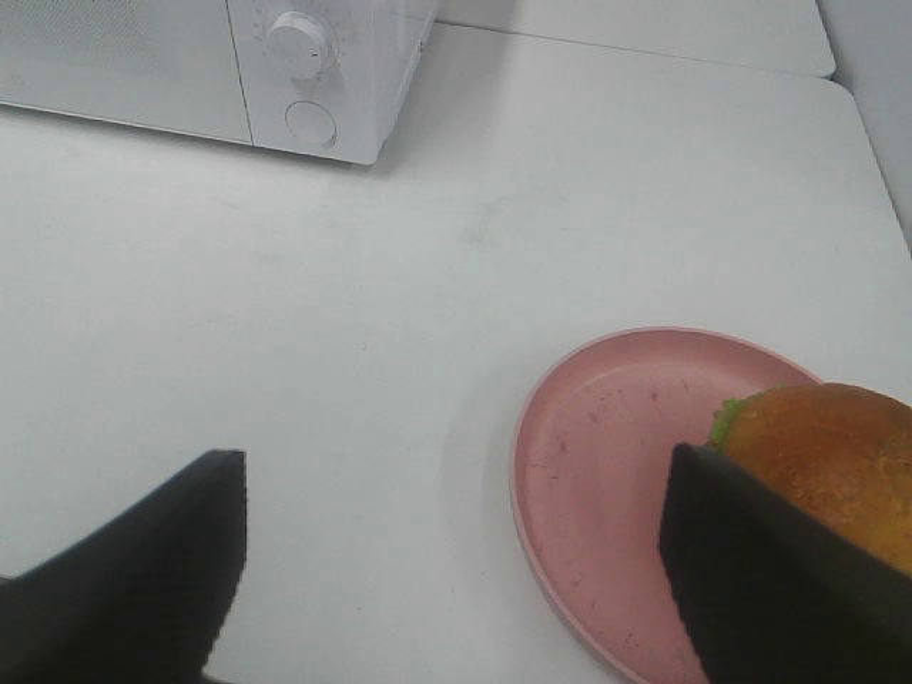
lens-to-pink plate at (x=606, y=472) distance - 38.6 centimetres
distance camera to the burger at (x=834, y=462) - 28.1 centimetres
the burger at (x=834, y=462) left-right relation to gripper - Right
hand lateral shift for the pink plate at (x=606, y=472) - Right: 8.6 centimetres
